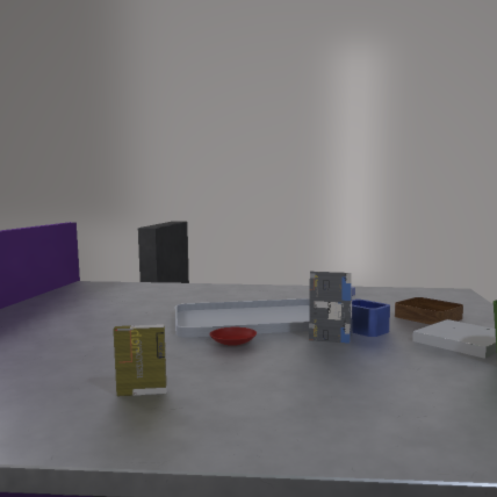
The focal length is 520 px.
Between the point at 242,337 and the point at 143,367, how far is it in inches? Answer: 11.1
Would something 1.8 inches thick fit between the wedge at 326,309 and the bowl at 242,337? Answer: Yes
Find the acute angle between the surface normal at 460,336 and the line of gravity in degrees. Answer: 2
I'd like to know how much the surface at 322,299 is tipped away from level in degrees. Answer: 90
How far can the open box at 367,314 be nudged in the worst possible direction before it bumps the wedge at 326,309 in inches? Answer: 0.3
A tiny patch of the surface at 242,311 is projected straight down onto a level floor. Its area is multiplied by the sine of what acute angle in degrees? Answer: 88
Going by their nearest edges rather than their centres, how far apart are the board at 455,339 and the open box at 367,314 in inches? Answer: 2.5
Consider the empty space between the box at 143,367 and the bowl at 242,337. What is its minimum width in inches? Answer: 7.6
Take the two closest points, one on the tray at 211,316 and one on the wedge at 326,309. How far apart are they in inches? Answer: 0.4
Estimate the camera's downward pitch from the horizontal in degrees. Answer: 6
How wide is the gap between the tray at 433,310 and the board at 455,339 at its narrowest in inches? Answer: 0.8
